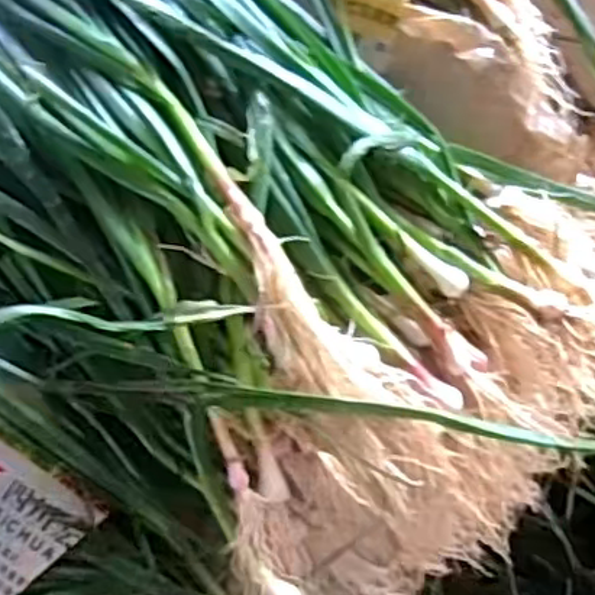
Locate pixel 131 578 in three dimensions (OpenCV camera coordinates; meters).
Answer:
(-0.108, 0.182, 0.582)

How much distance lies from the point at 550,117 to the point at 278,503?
364 millimetres

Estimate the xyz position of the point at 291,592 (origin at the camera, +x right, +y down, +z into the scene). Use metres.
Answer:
(-0.003, 0.176, 0.531)

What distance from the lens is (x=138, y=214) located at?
1.744 feet

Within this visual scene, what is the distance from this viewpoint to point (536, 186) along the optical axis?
63.8 centimetres

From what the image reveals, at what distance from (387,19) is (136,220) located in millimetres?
267

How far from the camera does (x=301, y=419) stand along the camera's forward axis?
1.724ft

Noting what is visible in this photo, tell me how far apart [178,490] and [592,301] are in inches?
12.14

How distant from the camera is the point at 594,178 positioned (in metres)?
0.688

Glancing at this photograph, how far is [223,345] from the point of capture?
1.756 ft

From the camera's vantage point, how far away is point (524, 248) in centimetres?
58.4

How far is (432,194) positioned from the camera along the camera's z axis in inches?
23.35

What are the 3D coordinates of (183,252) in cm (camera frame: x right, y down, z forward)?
(-7.0, -2.9, 52.7)

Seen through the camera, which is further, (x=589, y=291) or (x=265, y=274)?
(x=589, y=291)

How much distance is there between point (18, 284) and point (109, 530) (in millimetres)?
176

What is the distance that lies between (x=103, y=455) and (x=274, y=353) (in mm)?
151

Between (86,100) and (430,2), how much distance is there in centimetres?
28.8

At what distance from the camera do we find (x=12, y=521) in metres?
0.573

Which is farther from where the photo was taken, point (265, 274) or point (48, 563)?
point (48, 563)

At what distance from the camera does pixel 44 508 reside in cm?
57.7
